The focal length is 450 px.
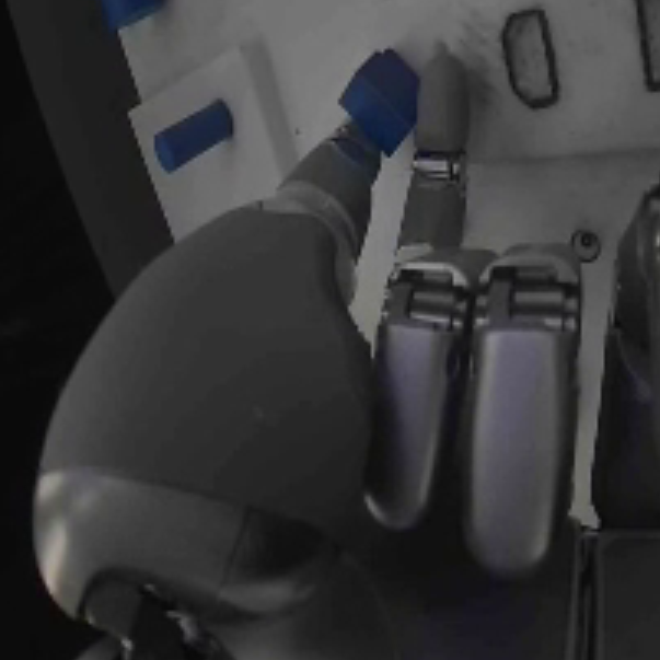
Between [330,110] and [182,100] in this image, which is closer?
[330,110]

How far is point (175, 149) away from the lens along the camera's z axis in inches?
7.31

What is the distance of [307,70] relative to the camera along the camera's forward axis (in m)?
0.173

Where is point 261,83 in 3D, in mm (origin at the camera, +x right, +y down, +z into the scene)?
(-32, -88, 185)

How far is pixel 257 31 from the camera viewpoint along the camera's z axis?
0.591 feet

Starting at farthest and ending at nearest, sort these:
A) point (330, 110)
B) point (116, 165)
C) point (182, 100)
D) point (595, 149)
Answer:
point (116, 165), point (182, 100), point (330, 110), point (595, 149)

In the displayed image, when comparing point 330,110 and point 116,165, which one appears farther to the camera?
point 116,165

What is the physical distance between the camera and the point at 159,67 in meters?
0.247

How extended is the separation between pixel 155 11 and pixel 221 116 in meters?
0.084

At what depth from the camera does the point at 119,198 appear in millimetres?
413

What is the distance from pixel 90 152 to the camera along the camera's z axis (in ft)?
1.392

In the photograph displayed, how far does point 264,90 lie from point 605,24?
144 mm

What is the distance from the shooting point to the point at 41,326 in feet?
4.165

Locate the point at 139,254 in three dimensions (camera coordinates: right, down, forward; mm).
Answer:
(-203, -58, 447)

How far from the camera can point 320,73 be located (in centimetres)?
17.0

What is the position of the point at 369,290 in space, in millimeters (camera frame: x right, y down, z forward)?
(19, -15, 217)

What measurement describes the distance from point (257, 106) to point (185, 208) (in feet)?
0.367

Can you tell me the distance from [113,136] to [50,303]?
1.167m

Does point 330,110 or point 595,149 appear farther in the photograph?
point 330,110

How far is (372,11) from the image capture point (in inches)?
5.16

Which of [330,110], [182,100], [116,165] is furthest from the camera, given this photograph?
[116,165]

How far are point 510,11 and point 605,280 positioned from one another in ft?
0.258

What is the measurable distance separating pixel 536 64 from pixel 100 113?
386mm
